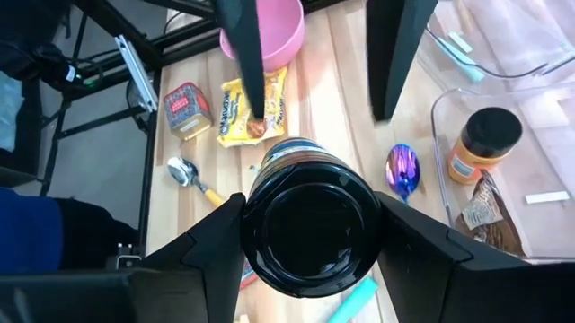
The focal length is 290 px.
Please state where the black-lidded jar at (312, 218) is relative to the camera as three numbers (x, y, z) in cm, using axes x right, y up, z backward.
(0.8, -1.8, -8.7)
Give me the signed offset of the ramen packet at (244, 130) from the camera along each of the axes x right, y up, z backward, in cm.
(-6.5, 4.5, -46.0)
